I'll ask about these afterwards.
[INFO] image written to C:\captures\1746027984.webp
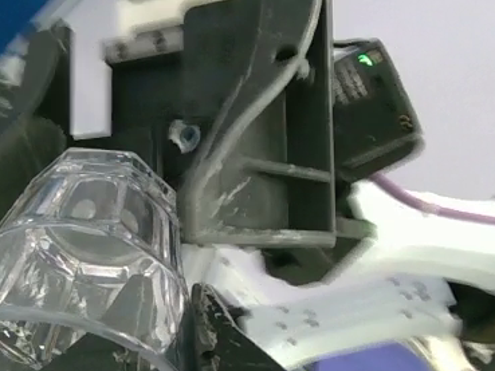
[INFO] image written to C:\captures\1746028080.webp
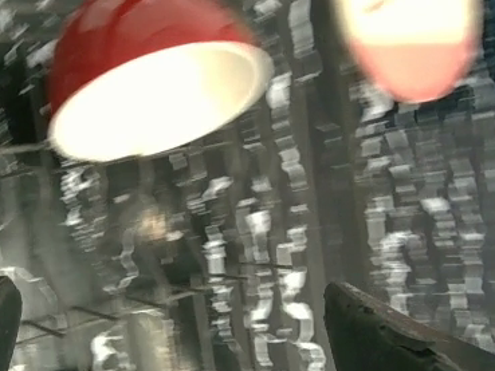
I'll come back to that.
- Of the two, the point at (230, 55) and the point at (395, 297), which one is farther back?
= point at (395, 297)
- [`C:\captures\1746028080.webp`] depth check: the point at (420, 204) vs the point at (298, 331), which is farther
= point at (420, 204)
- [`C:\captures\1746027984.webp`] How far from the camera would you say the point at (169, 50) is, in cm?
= 23.4
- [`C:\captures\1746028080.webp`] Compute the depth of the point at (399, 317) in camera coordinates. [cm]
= 11.4
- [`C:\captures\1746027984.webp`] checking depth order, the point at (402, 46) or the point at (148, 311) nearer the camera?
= point at (148, 311)
